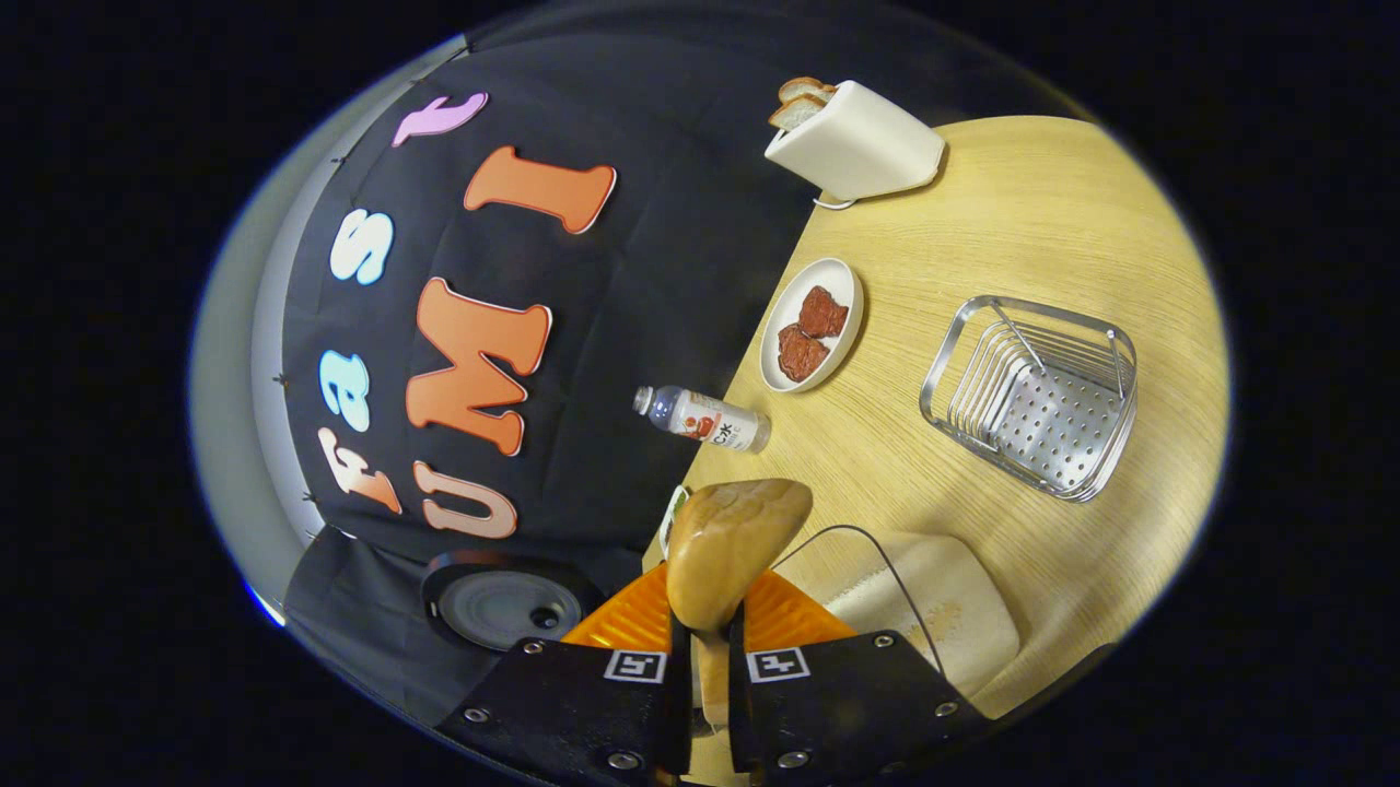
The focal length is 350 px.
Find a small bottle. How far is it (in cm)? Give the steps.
Pixel: (687, 413)
Endpoints: (635, 397), (767, 439)
Size in pixels = sqrt((767 - 635)**2 + (439 - 397)**2) = 139 px
Actual size ~ 18.9 cm
Distance from the camera = focal length * actual size / size in pixels = 350 * 18.9 / 139 = 47.6 cm
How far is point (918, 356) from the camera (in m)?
0.27
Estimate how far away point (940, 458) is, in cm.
21.8
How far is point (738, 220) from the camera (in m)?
0.57
